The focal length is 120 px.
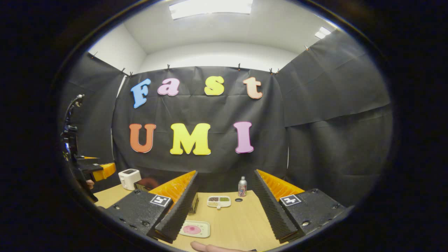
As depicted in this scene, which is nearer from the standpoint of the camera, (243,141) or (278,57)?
(243,141)

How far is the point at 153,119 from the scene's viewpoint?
86.6 cm

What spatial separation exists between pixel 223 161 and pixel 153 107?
2.800 ft

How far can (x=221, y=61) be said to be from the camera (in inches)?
45.97

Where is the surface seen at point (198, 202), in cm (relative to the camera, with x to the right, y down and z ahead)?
(-17.8, 58.5, 60.2)

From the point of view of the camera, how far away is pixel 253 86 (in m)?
1.053

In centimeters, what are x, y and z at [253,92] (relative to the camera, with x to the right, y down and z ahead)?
(28.4, -40.7, 103.8)

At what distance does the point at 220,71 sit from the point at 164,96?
2.124ft

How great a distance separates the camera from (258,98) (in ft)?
3.388

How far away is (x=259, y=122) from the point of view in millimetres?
986

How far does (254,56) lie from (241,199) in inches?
77.33

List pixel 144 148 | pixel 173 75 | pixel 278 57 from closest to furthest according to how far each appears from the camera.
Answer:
1. pixel 144 148
2. pixel 173 75
3. pixel 278 57

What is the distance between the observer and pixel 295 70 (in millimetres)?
759

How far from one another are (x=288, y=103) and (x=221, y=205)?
1115mm

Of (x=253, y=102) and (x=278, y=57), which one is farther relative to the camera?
(x=278, y=57)

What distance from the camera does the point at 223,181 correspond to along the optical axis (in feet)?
2.877

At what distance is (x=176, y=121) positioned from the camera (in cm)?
91.2
